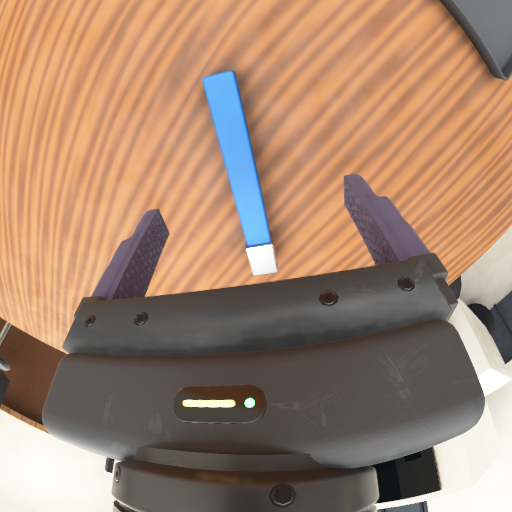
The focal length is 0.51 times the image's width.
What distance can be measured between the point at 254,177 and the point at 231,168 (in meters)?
0.021

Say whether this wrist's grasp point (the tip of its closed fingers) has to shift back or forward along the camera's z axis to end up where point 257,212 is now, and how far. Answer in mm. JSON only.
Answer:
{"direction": "forward", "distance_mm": 82}

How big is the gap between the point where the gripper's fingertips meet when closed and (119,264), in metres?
0.080

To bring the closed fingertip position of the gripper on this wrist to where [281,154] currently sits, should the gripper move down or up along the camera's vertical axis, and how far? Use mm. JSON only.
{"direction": "up", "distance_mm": 59}

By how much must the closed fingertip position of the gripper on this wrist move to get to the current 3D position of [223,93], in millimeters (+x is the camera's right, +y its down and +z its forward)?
(-21, -89, 14)

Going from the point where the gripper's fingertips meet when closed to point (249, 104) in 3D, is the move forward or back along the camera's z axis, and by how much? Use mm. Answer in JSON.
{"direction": "forward", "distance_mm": 37}

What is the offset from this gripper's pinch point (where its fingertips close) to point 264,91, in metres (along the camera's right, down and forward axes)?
(0.010, -0.101, 0.030)

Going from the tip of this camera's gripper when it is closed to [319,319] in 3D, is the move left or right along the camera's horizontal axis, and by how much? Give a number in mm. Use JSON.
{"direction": "right", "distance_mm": 18}

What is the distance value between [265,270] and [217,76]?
19.1 centimetres

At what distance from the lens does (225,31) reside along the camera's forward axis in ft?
0.476

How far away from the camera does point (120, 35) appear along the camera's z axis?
0.137 m

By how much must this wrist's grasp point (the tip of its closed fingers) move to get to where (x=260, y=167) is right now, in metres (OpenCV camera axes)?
(0.007, -0.049, 0.074)

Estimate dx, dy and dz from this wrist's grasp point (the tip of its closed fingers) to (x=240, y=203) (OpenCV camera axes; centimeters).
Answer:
(-1.0, -1.6, 7.6)

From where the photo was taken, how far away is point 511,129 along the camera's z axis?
0.554 ft

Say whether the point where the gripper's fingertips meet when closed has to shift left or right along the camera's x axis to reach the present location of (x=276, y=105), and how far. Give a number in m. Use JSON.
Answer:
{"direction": "right", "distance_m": 0.020}

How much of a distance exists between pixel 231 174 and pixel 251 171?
0.017m

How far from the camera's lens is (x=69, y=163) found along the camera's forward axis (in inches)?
8.20

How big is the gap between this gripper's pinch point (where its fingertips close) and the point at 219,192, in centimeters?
10.0

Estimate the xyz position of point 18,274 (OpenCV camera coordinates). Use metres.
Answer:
(-0.412, 0.032, 0.315)

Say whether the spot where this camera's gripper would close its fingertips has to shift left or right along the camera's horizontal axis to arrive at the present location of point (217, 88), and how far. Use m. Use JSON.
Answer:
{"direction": "left", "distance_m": 0.025}
